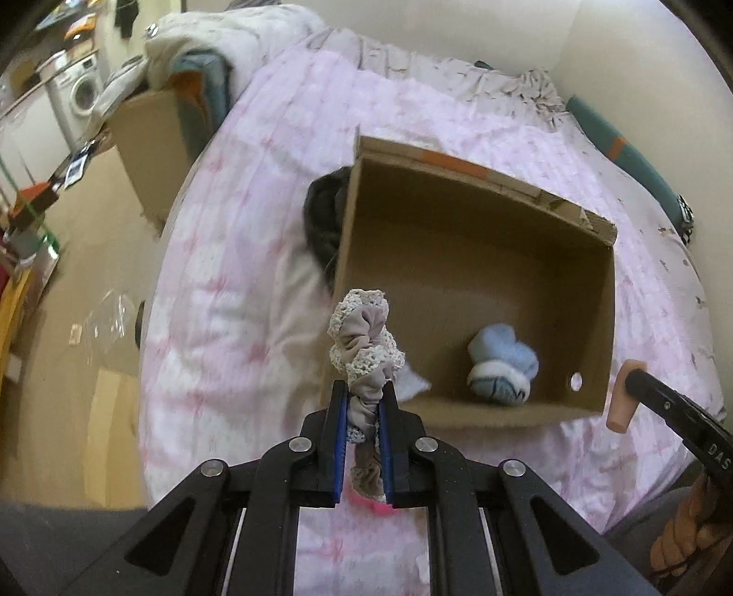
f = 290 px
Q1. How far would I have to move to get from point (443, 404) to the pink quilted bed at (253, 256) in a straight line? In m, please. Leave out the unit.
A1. 0.254

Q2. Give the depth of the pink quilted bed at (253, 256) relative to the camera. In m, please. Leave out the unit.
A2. 0.309

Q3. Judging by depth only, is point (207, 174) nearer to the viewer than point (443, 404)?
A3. No.

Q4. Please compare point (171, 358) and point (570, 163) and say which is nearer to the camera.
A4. point (171, 358)

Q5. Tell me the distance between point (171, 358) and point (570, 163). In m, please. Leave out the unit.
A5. 1.061

